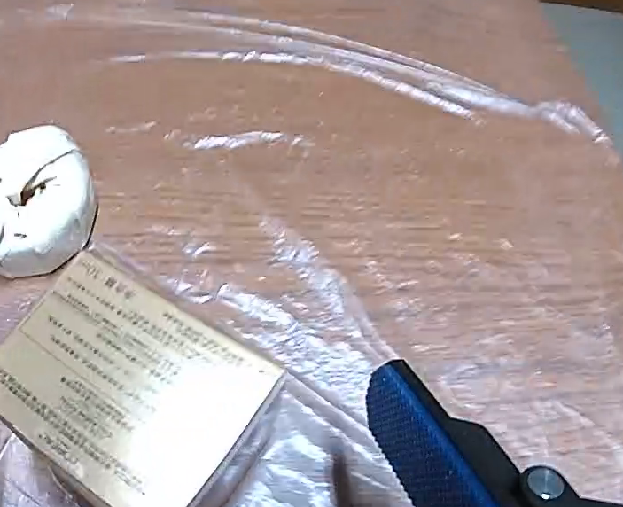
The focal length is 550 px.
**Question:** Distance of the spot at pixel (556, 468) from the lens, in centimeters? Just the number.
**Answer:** 16.2

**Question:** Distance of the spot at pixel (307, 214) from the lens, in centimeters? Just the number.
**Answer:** 20.7

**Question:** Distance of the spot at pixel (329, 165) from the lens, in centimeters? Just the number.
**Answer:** 22.2

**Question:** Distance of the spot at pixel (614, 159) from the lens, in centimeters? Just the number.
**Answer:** 24.1

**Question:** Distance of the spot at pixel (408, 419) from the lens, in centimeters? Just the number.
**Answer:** 10.5

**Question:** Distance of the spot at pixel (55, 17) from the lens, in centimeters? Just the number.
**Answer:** 27.1

